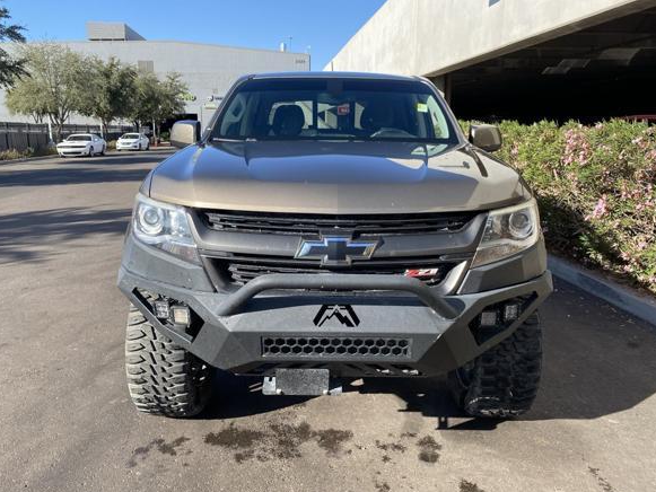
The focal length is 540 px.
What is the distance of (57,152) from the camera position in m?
35.4

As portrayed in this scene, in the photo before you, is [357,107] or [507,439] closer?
[507,439]

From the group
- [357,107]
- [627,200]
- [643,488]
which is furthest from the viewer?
[627,200]

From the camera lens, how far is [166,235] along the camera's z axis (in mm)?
2395

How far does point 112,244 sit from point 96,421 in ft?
16.1

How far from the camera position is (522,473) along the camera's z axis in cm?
265

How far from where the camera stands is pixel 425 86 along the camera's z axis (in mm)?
4090

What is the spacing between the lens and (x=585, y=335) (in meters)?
4.38

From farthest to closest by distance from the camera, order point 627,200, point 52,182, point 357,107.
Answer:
point 52,182, point 627,200, point 357,107

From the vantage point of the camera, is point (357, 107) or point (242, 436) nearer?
point (242, 436)

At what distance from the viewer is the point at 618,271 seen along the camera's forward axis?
5465 millimetres

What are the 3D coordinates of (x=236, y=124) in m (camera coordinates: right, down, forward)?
(-0.61, -0.81, 3.60)

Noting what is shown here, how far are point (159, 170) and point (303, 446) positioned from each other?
1.61 m

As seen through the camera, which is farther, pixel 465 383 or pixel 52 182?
pixel 52 182

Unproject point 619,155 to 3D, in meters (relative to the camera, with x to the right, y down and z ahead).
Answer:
(2.92, -0.91, 5.36)

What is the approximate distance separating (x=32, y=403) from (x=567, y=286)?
5008 millimetres

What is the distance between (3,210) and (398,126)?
32.8 feet

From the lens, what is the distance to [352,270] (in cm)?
229

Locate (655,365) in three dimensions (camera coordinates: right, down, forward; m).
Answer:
(2.39, 0.87, 3.89)

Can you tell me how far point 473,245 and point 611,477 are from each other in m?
1.42

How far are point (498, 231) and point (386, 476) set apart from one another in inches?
51.4

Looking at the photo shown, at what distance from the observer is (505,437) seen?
2.95m

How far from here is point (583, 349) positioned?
413 centimetres
